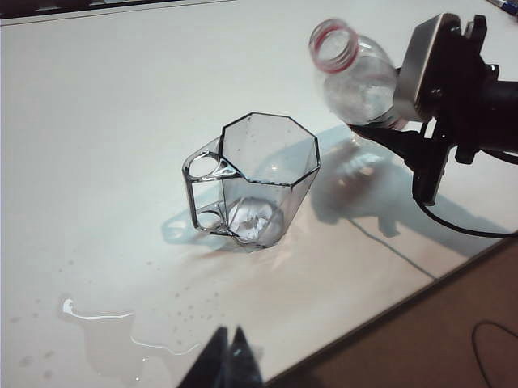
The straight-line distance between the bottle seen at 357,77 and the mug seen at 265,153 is ten centimetres.
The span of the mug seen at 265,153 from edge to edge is nine centimetres.
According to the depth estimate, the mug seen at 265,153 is thirty-two centimetres from the camera.
